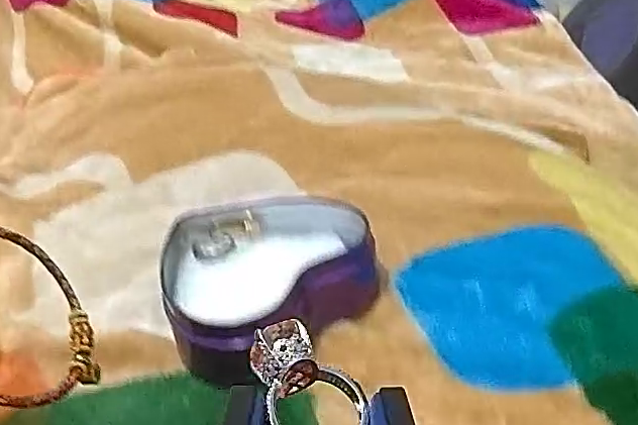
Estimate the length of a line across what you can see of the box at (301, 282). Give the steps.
Actual size ≈ 9.5 cm
Endpoints: (162, 309), (379, 267)
Size in the image = sqrt((379 - 162)^2 + (309 - 267)^2) = 221 px
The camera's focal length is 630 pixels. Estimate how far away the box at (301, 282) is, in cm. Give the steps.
Distance = focal length * actual size / size in the image = 630 * 9.5 / 221 = 27.1 cm
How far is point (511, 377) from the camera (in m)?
0.229
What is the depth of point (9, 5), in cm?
66.7
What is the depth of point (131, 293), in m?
0.314
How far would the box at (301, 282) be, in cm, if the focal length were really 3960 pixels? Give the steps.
Distance = focal length * actual size / size in the image = 3960 * 9.5 / 221 = 170.2 cm
